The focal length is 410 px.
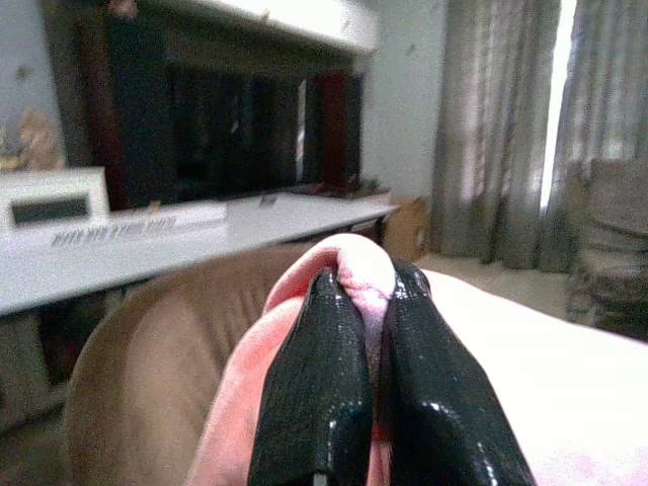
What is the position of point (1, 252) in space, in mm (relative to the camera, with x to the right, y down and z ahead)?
(-802, 26, 1010)

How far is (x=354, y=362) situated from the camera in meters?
0.064

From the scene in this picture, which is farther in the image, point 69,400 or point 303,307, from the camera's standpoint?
point 69,400

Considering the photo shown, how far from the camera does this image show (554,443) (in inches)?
4.00

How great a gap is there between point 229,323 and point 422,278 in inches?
32.07

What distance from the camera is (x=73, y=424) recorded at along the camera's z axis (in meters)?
0.580

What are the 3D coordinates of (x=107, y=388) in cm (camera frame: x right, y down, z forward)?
(-33.1, 22.0, 61.7)

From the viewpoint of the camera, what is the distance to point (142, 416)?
2.002 feet

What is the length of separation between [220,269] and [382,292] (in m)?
0.865

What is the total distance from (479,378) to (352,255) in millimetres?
32

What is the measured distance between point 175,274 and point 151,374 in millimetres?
256

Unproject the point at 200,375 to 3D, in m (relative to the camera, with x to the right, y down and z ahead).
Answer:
(-0.237, 0.248, 0.769)

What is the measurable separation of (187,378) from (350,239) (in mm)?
739

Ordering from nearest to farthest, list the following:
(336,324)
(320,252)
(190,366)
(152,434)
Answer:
(336,324), (320,252), (152,434), (190,366)

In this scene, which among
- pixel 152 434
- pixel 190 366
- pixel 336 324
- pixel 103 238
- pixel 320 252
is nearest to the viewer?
pixel 336 324

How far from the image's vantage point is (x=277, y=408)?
61 mm

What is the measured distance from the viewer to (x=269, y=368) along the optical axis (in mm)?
70

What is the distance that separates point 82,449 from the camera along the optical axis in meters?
0.561

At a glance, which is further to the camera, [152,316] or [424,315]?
[152,316]

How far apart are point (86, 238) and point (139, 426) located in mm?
706

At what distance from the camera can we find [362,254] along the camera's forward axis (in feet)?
0.275

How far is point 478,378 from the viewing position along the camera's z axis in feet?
0.213
